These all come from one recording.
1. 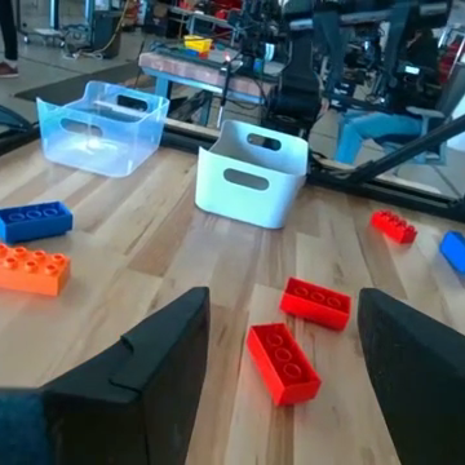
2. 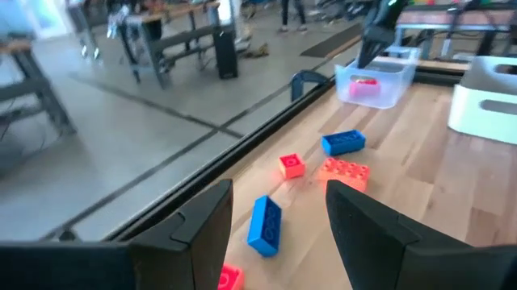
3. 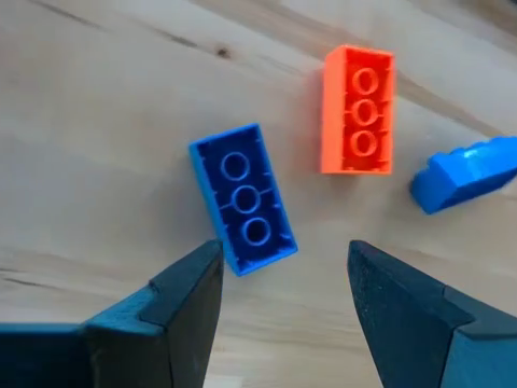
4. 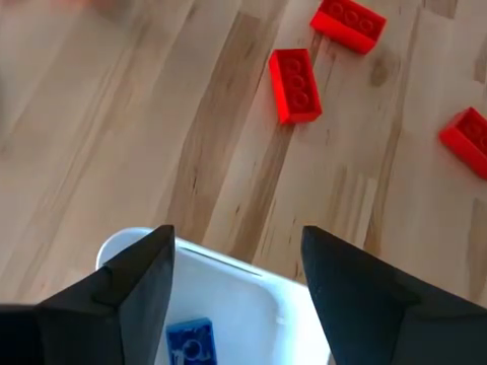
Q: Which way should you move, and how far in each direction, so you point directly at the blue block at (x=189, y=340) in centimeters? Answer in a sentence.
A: Correction is 2.7 centimetres left and 12.1 centimetres down.
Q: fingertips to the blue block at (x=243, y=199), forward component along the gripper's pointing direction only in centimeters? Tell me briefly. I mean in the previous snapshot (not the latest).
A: 6.0 centimetres more.
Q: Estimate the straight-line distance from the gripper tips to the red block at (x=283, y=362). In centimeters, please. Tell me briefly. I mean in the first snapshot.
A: Around 21.6 centimetres, I'd say.
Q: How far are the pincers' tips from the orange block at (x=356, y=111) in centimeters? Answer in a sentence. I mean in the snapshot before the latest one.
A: The orange block at (x=356, y=111) is 10.1 centimetres away.
